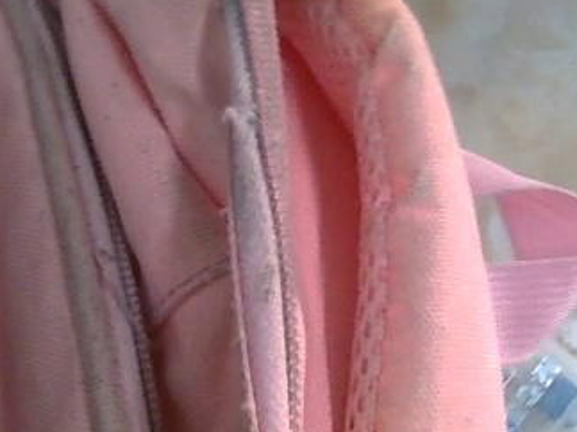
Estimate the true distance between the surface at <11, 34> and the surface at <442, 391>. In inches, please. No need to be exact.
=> 4
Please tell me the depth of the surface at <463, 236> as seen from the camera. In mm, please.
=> 108
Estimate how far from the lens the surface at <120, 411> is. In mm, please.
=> 100
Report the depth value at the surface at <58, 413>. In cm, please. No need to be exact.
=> 10
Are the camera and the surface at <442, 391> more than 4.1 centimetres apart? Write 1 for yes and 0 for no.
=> 1
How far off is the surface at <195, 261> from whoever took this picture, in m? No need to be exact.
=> 0.11
